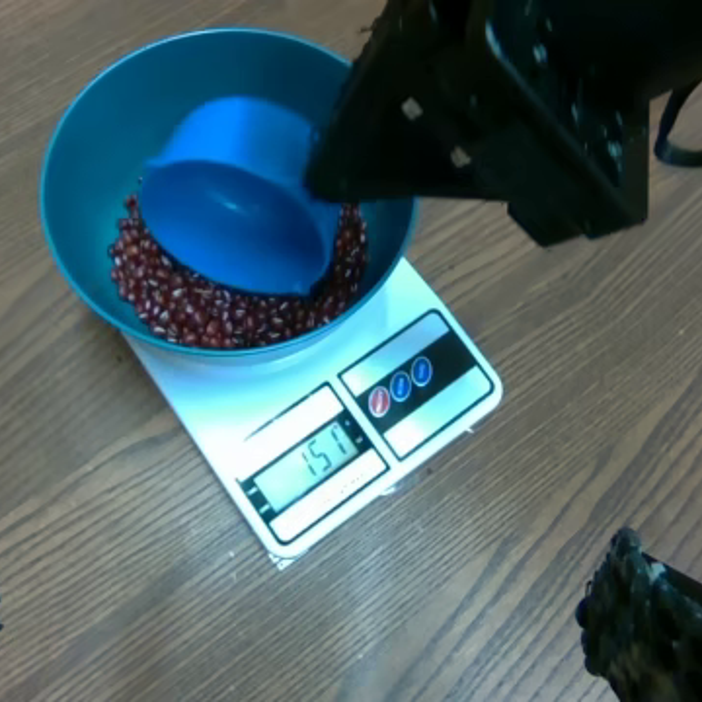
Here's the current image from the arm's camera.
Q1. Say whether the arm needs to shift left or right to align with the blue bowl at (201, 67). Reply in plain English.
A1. To center on the blue bowl at (201, 67), the arm must translate left.

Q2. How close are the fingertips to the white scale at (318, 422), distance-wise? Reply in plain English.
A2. The gap between the jaw tips and the white scale at (318, 422) is about 9.2 inches.

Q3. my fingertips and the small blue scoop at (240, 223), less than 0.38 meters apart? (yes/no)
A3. Yes.

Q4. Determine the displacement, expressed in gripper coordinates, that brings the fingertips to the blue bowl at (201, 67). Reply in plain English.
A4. The hand-frame displacement from the fingertips to the blue bowl at (201, 67) is 2.0 inches to the left, 2.4 inches up and 11.0 inches forward.

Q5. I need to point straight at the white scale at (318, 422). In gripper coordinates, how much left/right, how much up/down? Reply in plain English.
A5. The sideways and vertical offset from the gripper's axis to the white scale at (318, 422) is 0.4 inches to the right and 4.1 inches down.

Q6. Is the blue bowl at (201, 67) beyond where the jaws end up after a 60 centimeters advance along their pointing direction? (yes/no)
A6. No.

